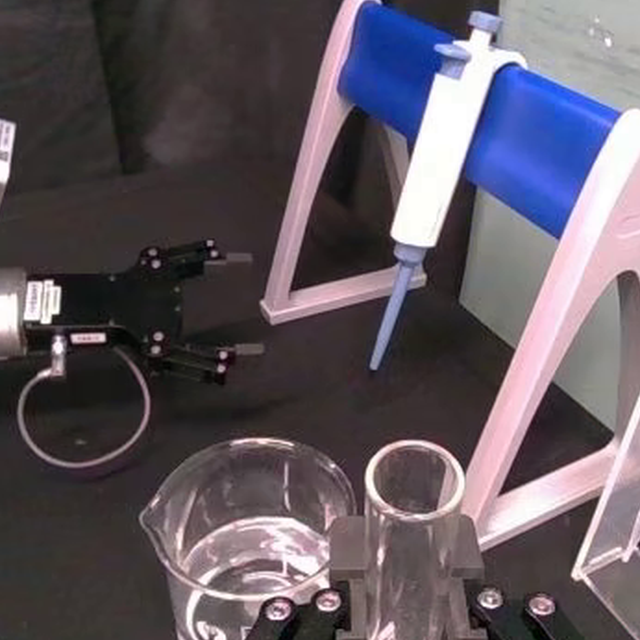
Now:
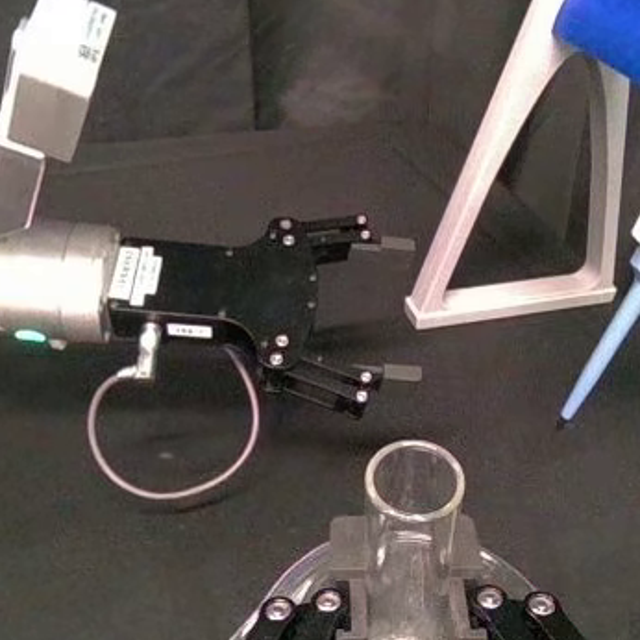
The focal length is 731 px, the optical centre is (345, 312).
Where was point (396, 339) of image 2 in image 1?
[256, 332]
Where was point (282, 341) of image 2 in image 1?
[158, 336]
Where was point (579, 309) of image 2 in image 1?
hidden
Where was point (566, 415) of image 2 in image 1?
[373, 367]
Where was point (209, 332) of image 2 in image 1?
[103, 337]
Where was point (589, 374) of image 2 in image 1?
[382, 335]
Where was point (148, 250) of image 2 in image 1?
[49, 282]
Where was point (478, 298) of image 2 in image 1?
[318, 294]
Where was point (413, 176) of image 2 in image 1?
[263, 202]
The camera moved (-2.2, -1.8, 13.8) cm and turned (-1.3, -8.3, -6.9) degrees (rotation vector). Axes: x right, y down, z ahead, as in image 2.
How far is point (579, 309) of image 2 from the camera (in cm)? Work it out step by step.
Match in image 1: hidden, so can't triangulate
Depth by eye ≈ 54.4 cm
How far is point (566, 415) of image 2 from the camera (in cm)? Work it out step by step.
Match in image 1: (373, 367)
Lens distortion: small
Corrected for the turn = (373, 367) rotated by (1.3, 8.3, 6.9) degrees = (474, 361)
Shift in x = 474 - 566 = -92 px
Pixels from centre = 474 - 345 = 129 px
Depth = (focal length × move right - pixels from centre × move ahead) / shift = (731 × (-2.2) - 129 × 13.8) / (-92) = (-1608.2 - 1780.2) / (-92) = -3388.4 / (-92) = 36.8 cm
